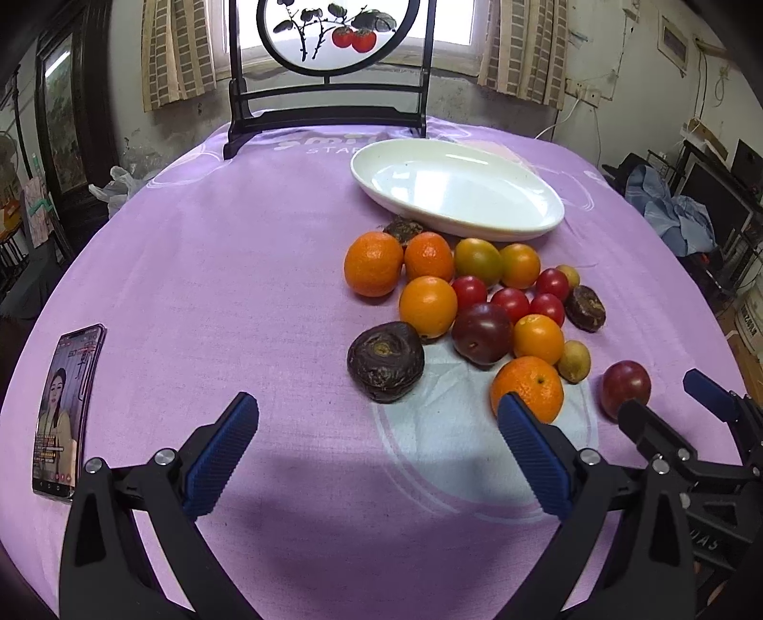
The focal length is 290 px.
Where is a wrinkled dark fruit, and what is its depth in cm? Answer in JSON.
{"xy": [385, 358], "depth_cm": 15.7}
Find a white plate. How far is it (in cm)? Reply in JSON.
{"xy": [459, 190], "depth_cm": 32.8}
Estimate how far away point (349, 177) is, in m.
0.335
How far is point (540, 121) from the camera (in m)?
0.876
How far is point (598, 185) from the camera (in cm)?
40.9
